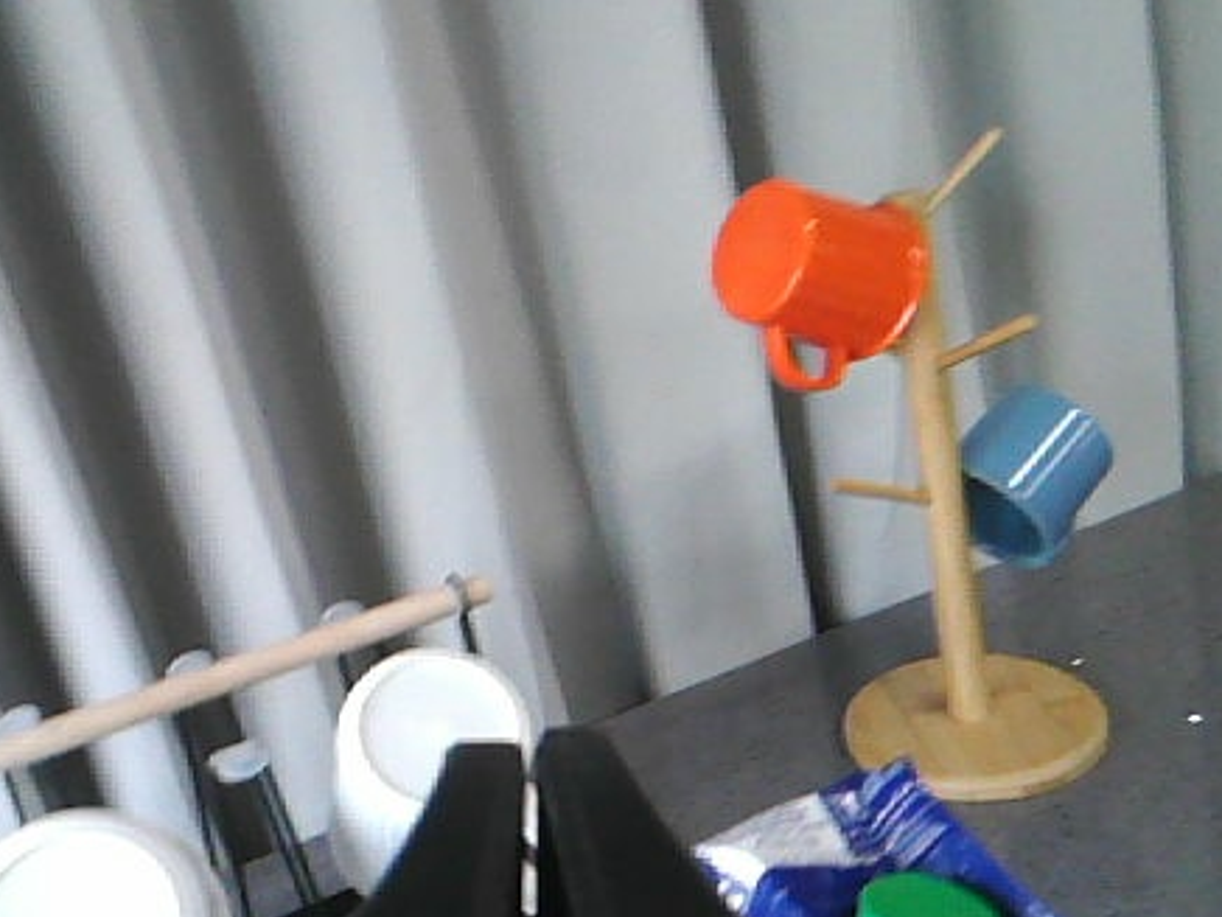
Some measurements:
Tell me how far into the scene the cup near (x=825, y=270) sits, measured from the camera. Approx. 580 mm.
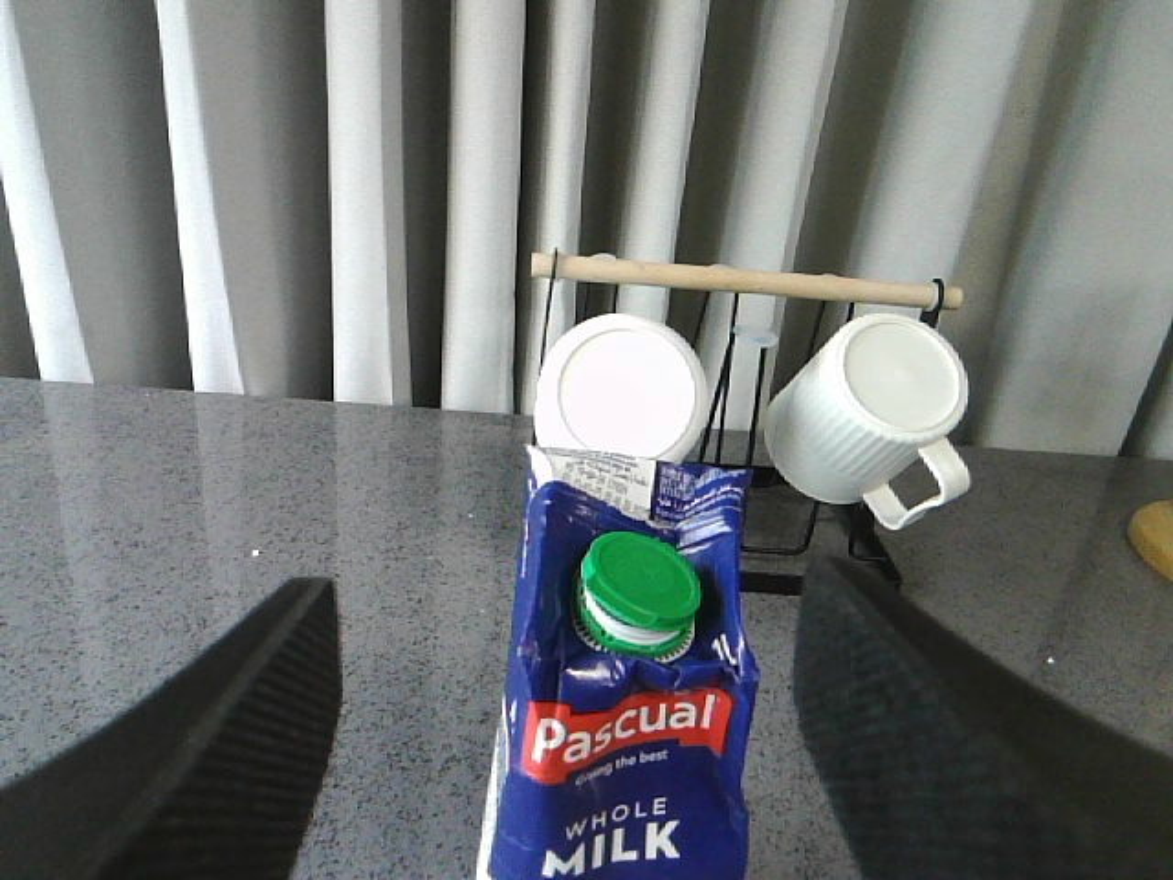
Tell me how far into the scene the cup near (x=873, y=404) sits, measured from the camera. Approx. 454 mm.
